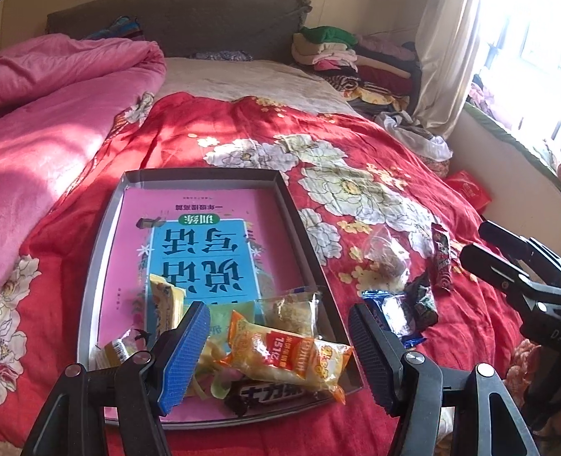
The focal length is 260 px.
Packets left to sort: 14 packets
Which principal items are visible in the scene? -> Tray, book or printed sheet, wrapped packets, bedding, folded clothes, curtain, gripper
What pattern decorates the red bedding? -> Large pale flowers
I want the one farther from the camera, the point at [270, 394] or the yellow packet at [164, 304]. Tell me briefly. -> The yellow packet.
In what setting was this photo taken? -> The photo was taken in a bedroom, above a bed by a bright window.
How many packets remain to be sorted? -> 14 packets
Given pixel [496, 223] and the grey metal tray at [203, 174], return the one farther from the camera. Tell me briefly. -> Pixel [496, 223], it's more distant.
